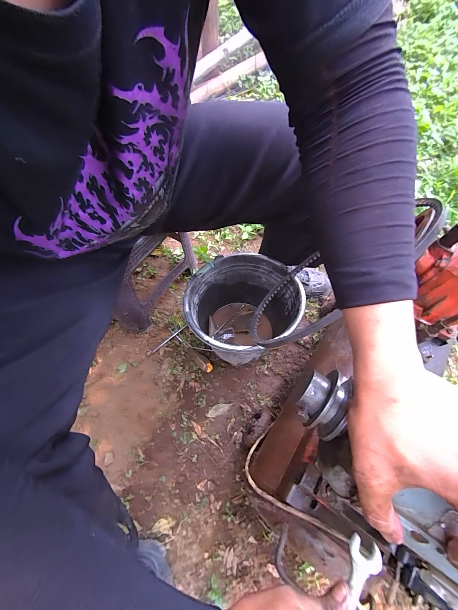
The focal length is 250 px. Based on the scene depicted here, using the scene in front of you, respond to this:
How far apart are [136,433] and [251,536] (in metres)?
0.345

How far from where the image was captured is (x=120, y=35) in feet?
0.529

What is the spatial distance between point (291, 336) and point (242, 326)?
0.308m

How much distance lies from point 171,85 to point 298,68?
0.347 feet

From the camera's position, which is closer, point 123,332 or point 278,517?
point 278,517

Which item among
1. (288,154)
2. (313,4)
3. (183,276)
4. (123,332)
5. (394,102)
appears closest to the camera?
(313,4)

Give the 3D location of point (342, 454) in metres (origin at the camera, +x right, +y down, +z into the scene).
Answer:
(0.110, 0.145, 0.242)

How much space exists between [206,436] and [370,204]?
623 millimetres

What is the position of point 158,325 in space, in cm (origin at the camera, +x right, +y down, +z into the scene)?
(-21.2, 6.1, 75.6)

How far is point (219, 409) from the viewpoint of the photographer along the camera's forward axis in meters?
0.663

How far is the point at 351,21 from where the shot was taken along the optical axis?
16.4 cm

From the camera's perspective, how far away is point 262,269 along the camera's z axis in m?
0.657

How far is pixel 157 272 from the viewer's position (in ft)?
2.744

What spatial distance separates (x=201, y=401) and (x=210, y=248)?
50.4cm

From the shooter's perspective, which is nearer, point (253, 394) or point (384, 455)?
point (384, 455)

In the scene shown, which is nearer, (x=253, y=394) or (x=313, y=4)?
(x=313, y=4)

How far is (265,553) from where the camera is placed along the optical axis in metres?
0.534

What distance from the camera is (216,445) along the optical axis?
24.51 inches

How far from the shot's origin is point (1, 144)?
5.61 inches

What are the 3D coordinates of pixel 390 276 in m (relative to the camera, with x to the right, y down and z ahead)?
(0.126, -0.022, 0.195)

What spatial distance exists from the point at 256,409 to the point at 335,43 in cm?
67.0

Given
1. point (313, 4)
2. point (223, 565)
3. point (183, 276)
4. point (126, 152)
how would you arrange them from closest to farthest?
point (313, 4), point (126, 152), point (223, 565), point (183, 276)

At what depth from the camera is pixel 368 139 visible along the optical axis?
0.187 m
